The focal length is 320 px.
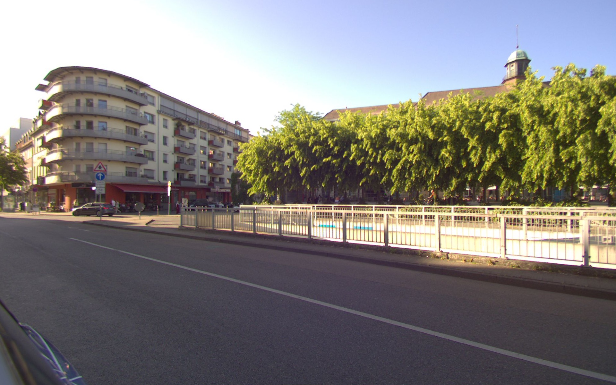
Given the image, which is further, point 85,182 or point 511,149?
point 85,182

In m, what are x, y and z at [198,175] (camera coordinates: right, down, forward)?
(-20.00, -2.83, 60.86)

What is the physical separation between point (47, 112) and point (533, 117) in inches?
2411

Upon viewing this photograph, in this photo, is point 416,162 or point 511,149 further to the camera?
point 416,162

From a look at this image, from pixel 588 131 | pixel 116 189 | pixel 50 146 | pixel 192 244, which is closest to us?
pixel 192 244

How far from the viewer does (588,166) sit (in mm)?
12949

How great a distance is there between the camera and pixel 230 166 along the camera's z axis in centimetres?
7238

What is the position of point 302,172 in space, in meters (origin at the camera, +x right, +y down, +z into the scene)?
(-0.08, -1.33, 23.09)

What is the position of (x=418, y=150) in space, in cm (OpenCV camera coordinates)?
(675, -231, 1875)

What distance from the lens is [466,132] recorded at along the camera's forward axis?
1705 centimetres

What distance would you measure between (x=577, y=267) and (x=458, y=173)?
9520 millimetres

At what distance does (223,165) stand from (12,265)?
6338cm

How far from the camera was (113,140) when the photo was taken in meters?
42.3

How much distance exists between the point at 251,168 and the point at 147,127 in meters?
31.4

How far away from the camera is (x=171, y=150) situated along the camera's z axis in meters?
53.9

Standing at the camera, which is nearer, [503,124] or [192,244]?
[192,244]

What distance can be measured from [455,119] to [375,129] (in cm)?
493

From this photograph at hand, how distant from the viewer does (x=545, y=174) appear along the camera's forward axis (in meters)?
15.6

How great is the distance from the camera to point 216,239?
40.2 feet

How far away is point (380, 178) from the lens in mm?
21466

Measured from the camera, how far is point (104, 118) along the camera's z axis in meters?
42.4

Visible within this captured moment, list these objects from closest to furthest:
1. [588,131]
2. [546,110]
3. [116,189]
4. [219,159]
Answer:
1. [588,131]
2. [546,110]
3. [116,189]
4. [219,159]

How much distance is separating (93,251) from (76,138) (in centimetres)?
3888
